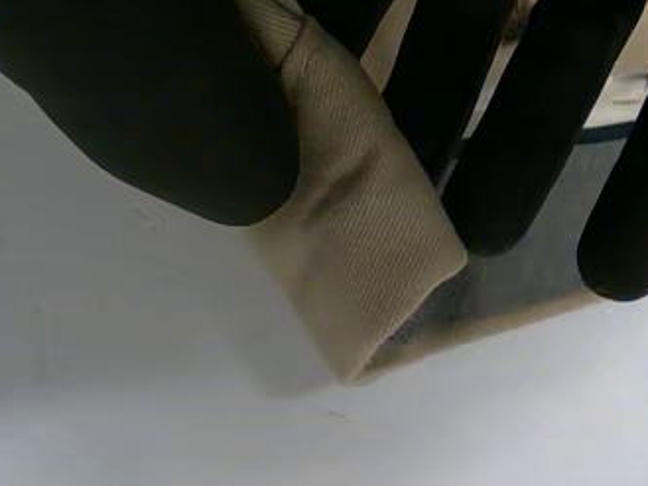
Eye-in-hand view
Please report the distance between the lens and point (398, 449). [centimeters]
Point (398, 449) sits 19.7 centimeters from the camera.
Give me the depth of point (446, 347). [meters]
Looking through the camera, point (446, 347) is about 0.204 meters away.
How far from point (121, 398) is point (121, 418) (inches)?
The distance from point (121, 418) to point (121, 398) is 0.2 inches.
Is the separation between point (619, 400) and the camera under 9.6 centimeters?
nope
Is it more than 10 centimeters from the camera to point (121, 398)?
yep
